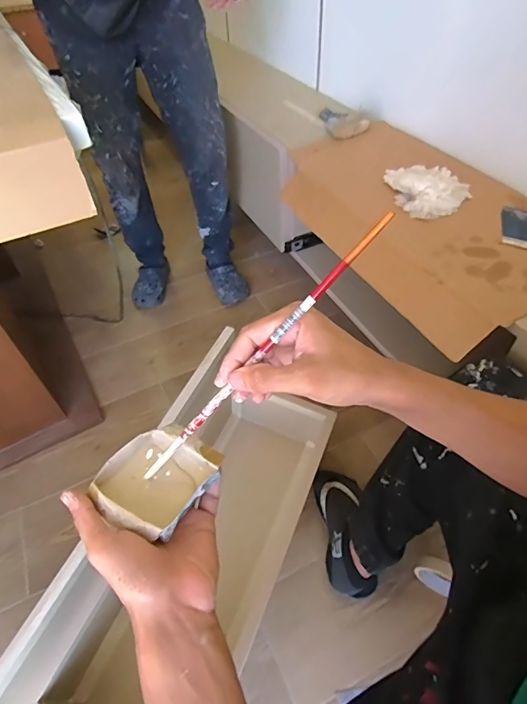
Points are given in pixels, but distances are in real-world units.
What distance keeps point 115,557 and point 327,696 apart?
642 mm

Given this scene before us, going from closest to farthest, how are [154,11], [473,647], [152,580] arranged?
[152,580] → [473,647] → [154,11]

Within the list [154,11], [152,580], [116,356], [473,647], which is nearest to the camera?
[152,580]

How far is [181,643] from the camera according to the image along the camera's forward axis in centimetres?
29.6

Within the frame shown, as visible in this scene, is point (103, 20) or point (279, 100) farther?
point (279, 100)

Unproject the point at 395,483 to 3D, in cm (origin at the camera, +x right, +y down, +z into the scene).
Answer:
(22.3, 22.1, 70.8)

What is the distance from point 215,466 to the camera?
383mm

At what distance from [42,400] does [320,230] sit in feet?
2.524

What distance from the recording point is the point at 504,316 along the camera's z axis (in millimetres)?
621

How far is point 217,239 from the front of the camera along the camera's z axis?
4.468 ft

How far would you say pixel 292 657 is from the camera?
75.5cm

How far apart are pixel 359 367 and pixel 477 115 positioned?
1.113m

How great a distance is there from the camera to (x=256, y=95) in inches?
47.89

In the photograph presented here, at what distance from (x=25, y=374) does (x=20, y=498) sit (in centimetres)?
30.9

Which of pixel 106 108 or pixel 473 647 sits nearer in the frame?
pixel 473 647

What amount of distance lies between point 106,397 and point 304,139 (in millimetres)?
848

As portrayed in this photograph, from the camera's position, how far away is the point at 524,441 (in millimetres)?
353

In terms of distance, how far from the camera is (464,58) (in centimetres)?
103.3

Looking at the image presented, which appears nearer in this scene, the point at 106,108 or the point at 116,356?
the point at 106,108

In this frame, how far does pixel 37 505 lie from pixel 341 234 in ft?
2.947

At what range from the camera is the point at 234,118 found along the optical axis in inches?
46.32

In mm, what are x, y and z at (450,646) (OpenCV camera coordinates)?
(197, 309, 442)

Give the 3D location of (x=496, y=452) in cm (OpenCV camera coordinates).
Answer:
(20.3, 8.8, 36.6)
